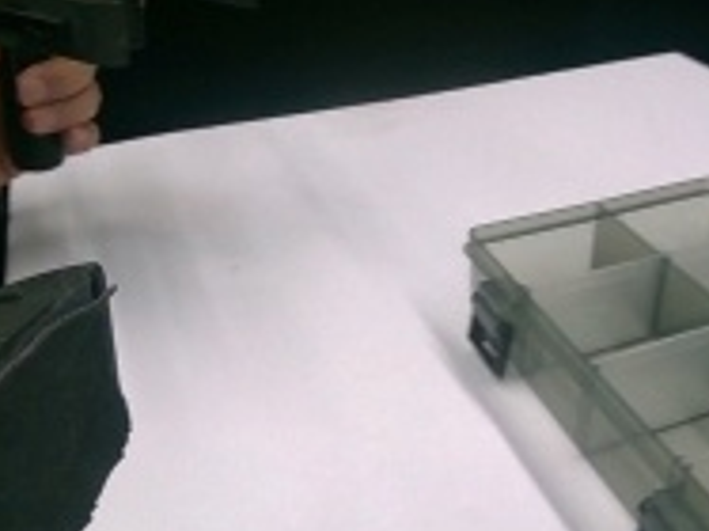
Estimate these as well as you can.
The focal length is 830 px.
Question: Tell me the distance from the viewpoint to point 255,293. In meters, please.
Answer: Roughly 0.388 m

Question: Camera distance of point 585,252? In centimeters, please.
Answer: Roughly 36.4 cm

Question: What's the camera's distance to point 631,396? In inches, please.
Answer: Roughly 11.0 in

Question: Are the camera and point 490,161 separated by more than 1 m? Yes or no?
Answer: No

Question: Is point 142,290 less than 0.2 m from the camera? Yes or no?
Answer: No

